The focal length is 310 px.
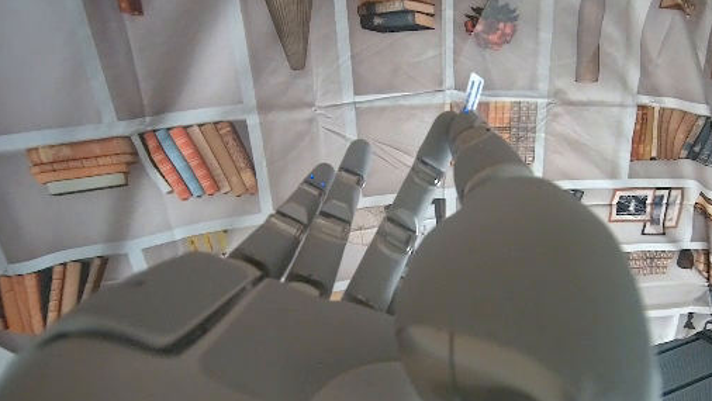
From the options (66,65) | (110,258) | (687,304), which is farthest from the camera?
(687,304)

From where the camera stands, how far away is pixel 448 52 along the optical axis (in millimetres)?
530

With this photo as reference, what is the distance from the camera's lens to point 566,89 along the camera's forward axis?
0.562 meters

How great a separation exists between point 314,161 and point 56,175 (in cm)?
35.4

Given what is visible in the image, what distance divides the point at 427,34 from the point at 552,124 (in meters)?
0.287

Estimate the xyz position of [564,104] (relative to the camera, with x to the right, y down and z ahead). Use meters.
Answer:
(0.401, -0.169, 0.567)

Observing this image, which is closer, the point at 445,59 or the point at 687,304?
the point at 445,59

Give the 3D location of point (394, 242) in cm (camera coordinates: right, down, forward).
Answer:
(1.6, 1.6, 12.6)

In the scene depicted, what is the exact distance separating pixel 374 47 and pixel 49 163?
0.489 metres

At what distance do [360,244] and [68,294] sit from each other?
45.9cm

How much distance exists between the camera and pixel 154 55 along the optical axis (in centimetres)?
49.3

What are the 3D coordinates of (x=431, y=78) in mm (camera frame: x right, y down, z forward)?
(130, -189, 534)

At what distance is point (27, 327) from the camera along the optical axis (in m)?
0.538

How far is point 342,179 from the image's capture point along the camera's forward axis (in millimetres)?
153

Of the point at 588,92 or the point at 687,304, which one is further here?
the point at 687,304

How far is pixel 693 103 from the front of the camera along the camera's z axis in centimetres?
58.2

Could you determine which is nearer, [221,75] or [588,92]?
[221,75]

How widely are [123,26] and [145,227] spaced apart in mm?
259

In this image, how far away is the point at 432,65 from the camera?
53.1 centimetres

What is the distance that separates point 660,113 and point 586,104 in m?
0.199

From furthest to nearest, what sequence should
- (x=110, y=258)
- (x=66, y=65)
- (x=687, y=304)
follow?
1. (x=687, y=304)
2. (x=110, y=258)
3. (x=66, y=65)

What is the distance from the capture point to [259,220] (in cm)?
55.0

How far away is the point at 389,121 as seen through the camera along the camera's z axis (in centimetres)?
54.0
